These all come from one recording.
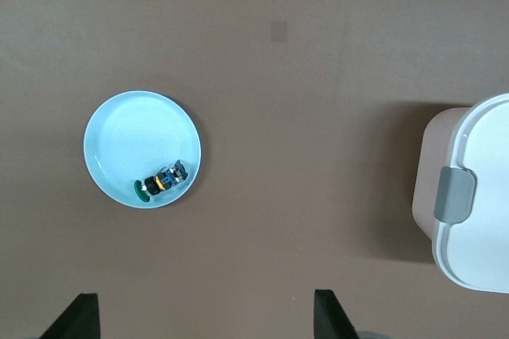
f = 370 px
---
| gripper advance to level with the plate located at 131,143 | 42.0 cm |
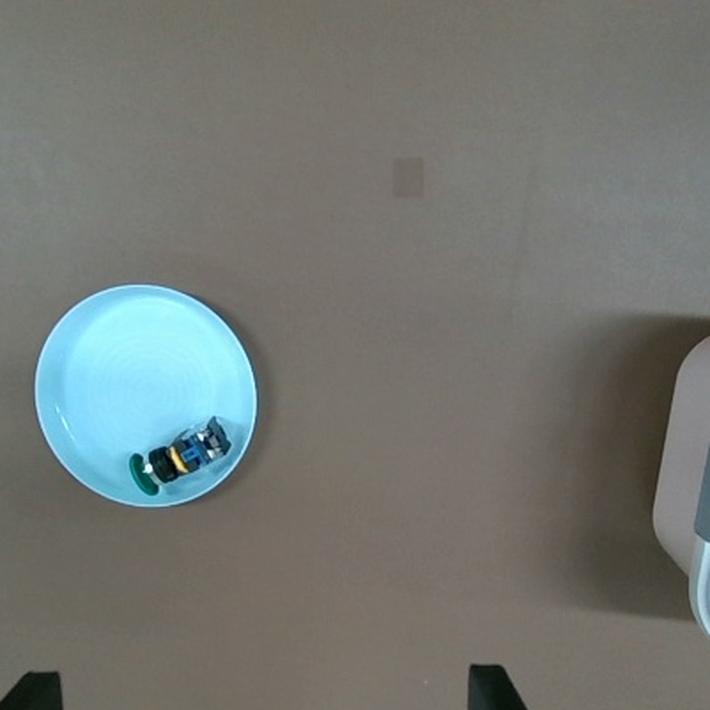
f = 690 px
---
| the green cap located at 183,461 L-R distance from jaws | left: 9.5 cm |
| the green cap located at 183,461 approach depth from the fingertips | 38.7 cm |
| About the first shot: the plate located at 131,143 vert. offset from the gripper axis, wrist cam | up: 5.4 cm |
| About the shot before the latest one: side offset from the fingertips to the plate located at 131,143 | left: 15.1 cm |
